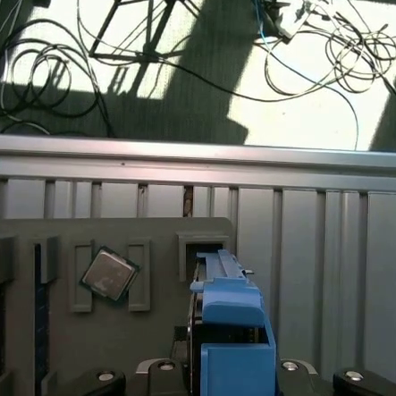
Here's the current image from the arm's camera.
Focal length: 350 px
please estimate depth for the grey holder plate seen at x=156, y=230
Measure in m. Looks like 0.300 m.
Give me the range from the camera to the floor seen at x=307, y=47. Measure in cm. 120.5 cm from the camera.
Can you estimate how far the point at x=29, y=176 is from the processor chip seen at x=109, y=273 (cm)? Approximately 11.0 cm.
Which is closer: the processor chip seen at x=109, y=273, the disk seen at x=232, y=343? Closer: the disk
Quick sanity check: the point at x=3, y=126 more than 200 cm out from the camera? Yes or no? No
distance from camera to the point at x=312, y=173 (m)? I'd estimate 0.322 m.
